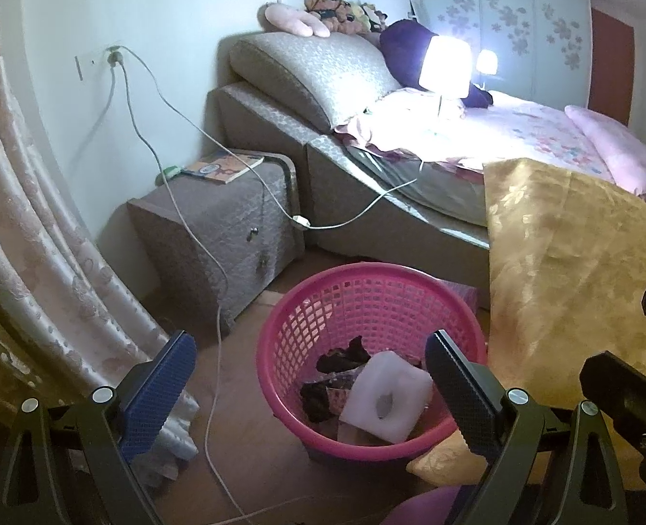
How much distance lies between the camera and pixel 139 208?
2.460 feet

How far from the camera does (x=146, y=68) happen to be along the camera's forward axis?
0.679m

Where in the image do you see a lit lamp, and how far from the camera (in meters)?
(446, 62), 0.685 meters

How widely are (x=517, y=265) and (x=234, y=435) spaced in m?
0.760

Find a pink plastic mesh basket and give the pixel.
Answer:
(338, 300)

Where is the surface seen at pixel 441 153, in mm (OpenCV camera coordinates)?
(367, -332, 822)

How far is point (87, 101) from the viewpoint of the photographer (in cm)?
55.9

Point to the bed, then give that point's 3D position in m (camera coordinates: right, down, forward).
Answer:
[526, 137], at (0.854, -0.509, 0.942)

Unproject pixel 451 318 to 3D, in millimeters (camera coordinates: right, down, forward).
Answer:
(132, 58, 281)

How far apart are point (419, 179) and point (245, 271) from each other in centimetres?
60.9

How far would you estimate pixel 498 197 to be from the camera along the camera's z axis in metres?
0.366

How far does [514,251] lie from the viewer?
26.9 centimetres

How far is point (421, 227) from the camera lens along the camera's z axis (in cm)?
86.7

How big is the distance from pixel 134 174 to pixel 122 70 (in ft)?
1.173

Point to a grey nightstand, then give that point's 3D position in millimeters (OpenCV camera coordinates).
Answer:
(223,223), at (-271, -105, 771)

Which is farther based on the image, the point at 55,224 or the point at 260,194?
the point at 260,194

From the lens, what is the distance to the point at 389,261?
1025 millimetres

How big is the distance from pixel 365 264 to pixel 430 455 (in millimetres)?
208

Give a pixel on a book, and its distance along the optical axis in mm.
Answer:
(225, 166), 919 mm

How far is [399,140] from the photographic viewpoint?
0.897m

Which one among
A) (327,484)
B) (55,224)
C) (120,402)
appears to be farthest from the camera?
(327,484)

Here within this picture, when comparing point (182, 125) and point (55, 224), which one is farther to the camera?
point (182, 125)
